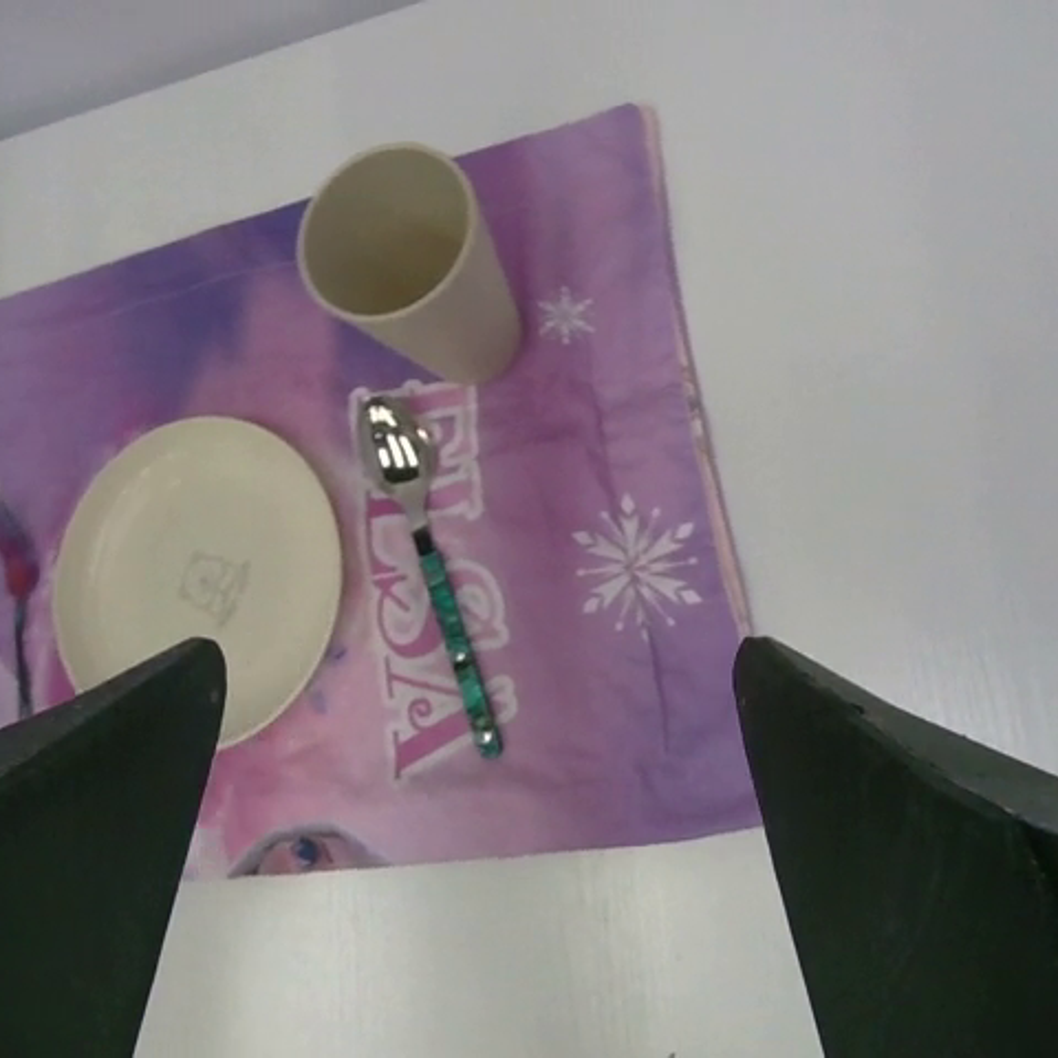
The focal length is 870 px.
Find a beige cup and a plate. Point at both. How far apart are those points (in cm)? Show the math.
Beige cup: at (397, 258), depth ≈ 45.4 cm
Plate: at (201, 534), depth ≈ 52.8 cm
Offset across the image ≈ 19.4 cm
Depth offset = 52.8 - 45.4 = 7.4 cm
Total distance = √(offset across the image² + depth offset²) = √(19.4² + 7.4²) = 20.8 cm
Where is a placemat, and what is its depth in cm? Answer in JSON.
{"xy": [583, 538], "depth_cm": 45.9}
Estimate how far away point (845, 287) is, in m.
0.449
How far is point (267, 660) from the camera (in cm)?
50.0
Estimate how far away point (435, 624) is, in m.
0.477
